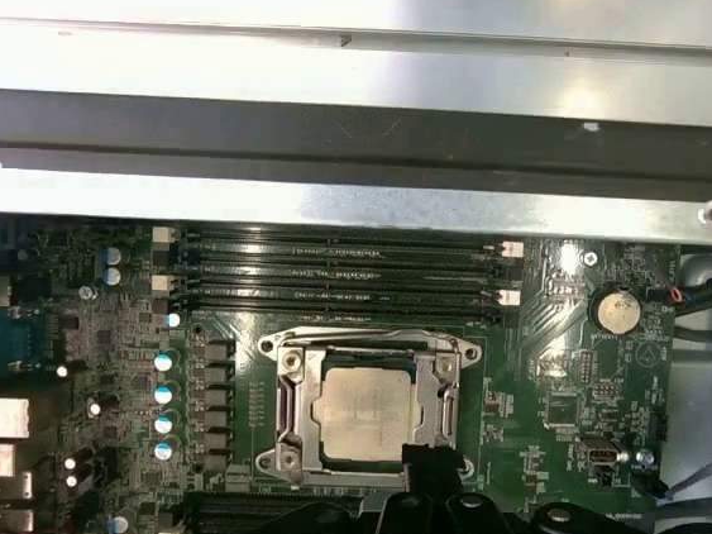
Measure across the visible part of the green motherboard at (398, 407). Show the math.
Real size ≈ 28.3 cm
Opposite edges: (67, 395), (664, 417)
Apparent size = √((664 − 67)² + (417 − 395)²) = 597 px
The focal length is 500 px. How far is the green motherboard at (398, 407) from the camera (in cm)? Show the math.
Distance from the camera = focal length × real size / apparent size = 500 × 28.3 / 597 = 23.7 cm
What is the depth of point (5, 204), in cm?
7.8
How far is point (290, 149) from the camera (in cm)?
7.8
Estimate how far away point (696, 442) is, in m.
0.259
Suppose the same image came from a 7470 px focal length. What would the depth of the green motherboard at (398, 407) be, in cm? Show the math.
Distance from the camera = focal length × real size / apparent size = 7470 × 28.3 / 597 = 354.1 cm
